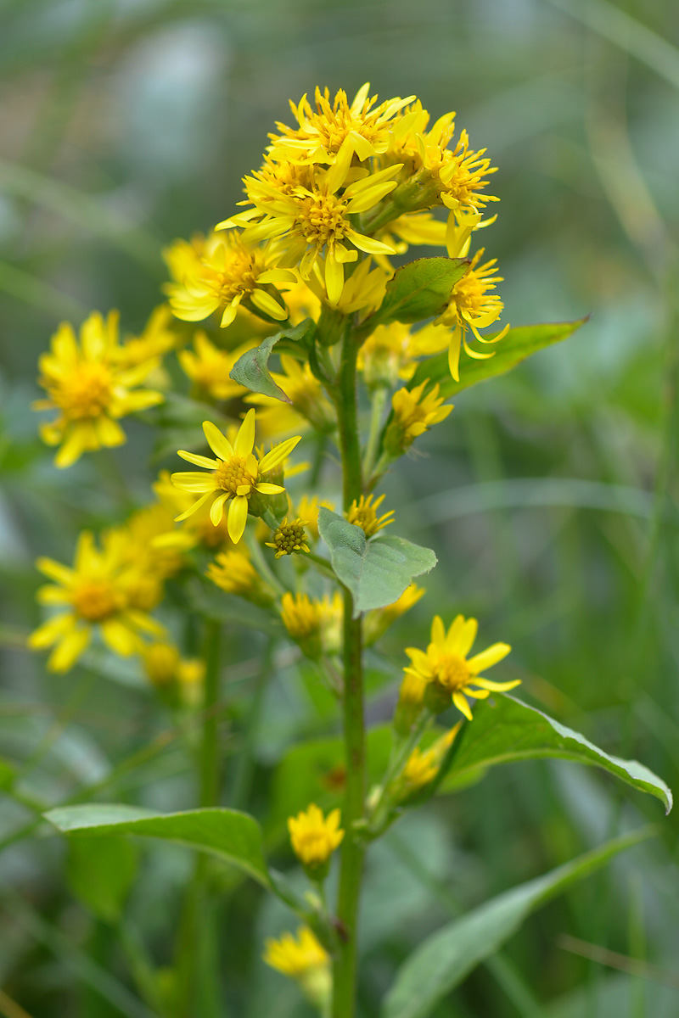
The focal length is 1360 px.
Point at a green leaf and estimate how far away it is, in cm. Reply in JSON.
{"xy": [175, 828], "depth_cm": 15.7}
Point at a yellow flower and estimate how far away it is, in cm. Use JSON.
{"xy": [315, 223], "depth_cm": 14.9}
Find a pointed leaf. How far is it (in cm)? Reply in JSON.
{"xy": [532, 742], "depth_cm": 15.8}
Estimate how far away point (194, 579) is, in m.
0.201
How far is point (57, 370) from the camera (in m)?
0.196
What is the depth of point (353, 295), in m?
0.152
